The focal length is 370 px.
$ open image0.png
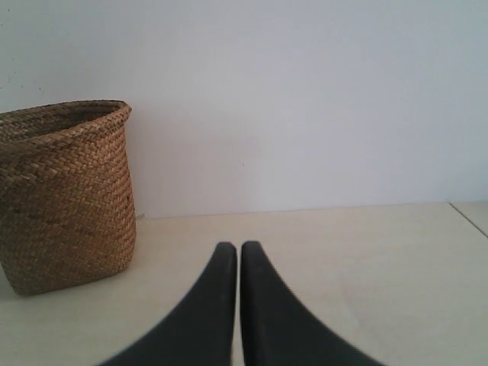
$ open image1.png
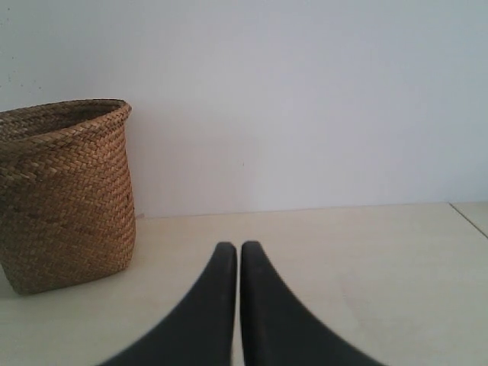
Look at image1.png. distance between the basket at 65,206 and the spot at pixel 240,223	313 millimetres.
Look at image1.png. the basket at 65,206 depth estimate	485 millimetres.
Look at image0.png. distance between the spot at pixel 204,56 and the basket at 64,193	302 millimetres.
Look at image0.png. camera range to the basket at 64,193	477 millimetres.
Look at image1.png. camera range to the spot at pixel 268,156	686 millimetres.
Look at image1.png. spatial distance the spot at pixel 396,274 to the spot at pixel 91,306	422 millimetres.
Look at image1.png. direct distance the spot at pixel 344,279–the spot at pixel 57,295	406 millimetres.
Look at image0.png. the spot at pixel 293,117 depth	657 millimetres.
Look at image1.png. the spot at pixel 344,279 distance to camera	530 millimetres.
